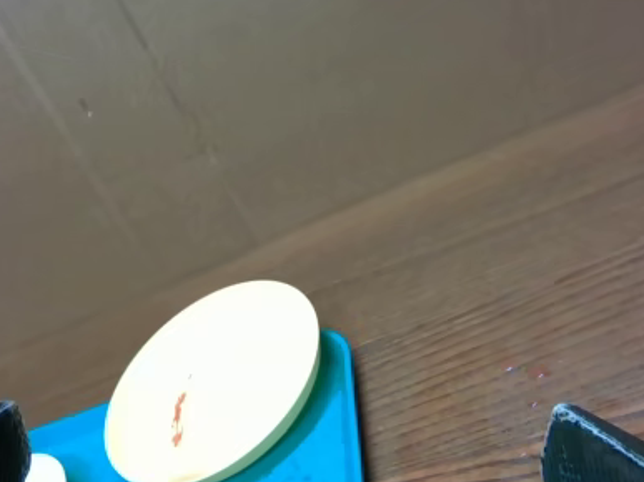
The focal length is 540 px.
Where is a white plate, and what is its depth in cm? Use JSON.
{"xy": [215, 384], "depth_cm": 43.1}
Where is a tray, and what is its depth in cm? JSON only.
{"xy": [305, 476], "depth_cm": 32.3}
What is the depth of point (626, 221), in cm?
38.6
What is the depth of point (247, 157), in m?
0.616
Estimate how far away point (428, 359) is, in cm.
36.2
